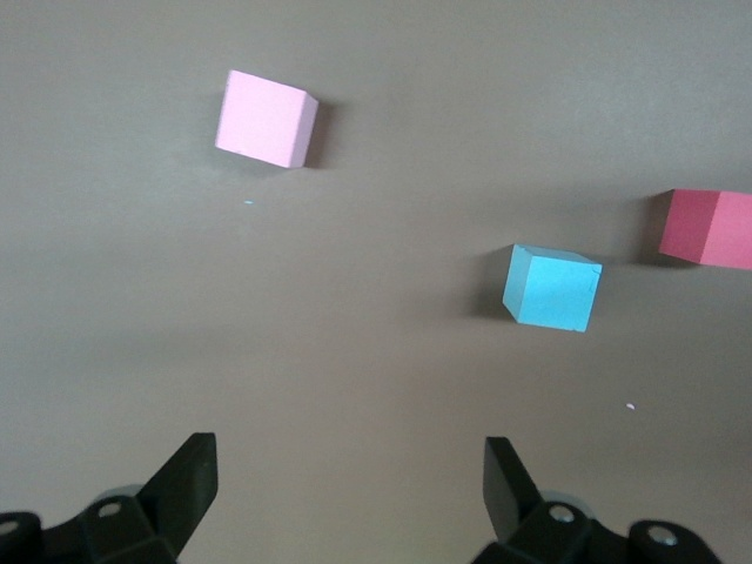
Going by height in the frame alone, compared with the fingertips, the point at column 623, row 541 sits lower.
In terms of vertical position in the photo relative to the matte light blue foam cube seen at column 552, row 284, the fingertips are further down.
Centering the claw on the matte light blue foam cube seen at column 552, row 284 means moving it 15.4 cm right and 4.5 cm up.
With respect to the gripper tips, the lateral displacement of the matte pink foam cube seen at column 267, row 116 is 7.7 cm left.
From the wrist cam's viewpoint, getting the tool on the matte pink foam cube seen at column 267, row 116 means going up.
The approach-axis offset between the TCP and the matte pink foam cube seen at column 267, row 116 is 20.3 cm.
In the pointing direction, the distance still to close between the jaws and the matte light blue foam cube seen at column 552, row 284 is 21.9 cm.
